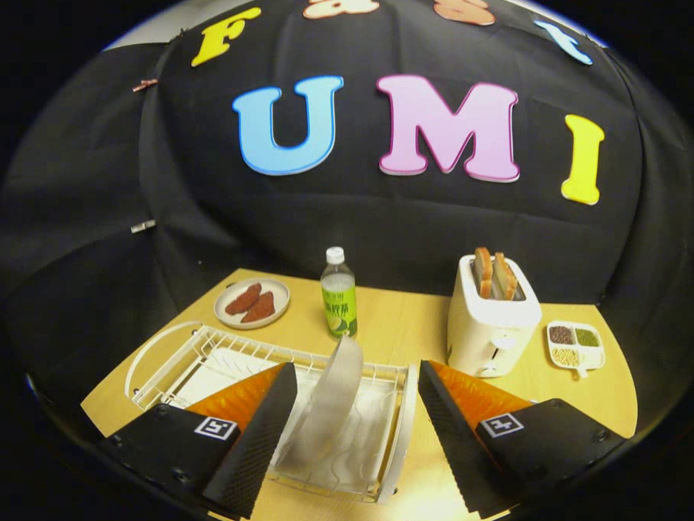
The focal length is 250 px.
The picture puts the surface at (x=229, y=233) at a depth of 0.745 m.
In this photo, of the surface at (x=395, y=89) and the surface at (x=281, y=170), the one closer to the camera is the surface at (x=395, y=89).
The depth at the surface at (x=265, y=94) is 0.499 m.
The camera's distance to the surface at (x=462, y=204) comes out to 0.548 m.
